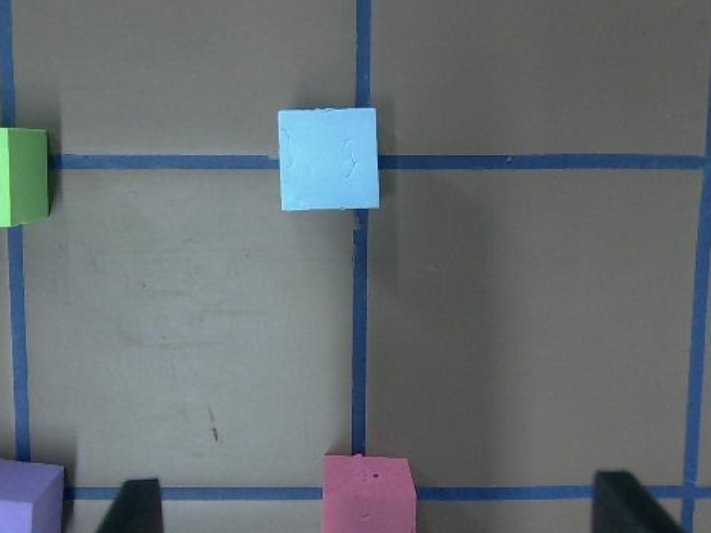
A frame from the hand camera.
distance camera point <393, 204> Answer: Approx. 48.7 cm.
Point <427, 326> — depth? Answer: Approx. 50.2 cm.
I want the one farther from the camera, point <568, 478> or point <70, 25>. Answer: Point <568, 478>.
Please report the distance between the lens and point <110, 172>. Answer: Approx. 47.3 cm.
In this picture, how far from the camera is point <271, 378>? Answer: Approx. 50.1 cm.
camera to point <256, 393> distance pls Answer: Approx. 50.2 cm.
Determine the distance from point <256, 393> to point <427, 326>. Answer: Approx. 13.0 cm.
